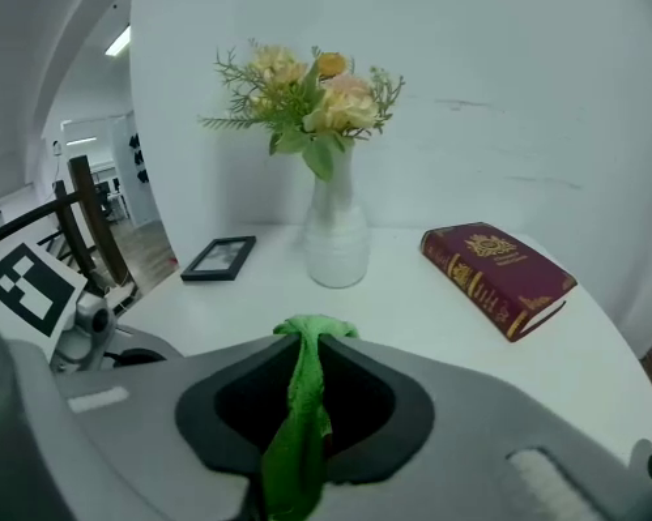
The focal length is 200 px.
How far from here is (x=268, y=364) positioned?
7.8cm

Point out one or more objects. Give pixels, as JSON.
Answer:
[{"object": "burgundy book", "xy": [501, 278]}]

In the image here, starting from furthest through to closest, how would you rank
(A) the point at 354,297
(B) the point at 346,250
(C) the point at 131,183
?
(C) the point at 131,183, (A) the point at 354,297, (B) the point at 346,250

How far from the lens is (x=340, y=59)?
0.161m

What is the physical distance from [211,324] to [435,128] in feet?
1.778

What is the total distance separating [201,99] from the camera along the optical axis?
372 mm

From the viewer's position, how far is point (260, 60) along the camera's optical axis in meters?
0.111

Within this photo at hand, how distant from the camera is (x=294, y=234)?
0.467m

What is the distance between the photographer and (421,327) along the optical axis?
22.6 centimetres

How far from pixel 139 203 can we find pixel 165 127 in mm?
4605

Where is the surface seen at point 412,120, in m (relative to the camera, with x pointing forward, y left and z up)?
(0.337, -0.186, 0.286)

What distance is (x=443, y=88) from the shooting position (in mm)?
285

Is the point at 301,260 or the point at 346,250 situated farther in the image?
the point at 301,260

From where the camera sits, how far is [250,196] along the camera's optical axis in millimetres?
505

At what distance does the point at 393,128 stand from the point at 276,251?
1.190 ft

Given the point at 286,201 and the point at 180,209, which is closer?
the point at 286,201

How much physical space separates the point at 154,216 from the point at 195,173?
4.563 m

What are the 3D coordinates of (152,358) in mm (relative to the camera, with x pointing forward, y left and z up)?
(124, 143, -87)
